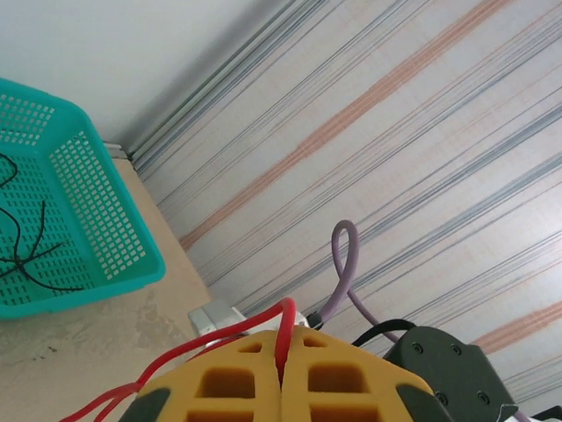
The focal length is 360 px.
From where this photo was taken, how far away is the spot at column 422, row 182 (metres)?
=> roughly 0.710 metres
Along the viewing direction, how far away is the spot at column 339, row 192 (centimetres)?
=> roughly 76.1 centimetres
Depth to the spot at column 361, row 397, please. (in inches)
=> roughly 2.4 inches
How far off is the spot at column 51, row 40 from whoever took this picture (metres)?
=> roughly 0.544 metres
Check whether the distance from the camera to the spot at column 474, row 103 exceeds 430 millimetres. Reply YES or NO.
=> YES
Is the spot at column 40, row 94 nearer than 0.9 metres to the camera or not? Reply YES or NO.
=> YES
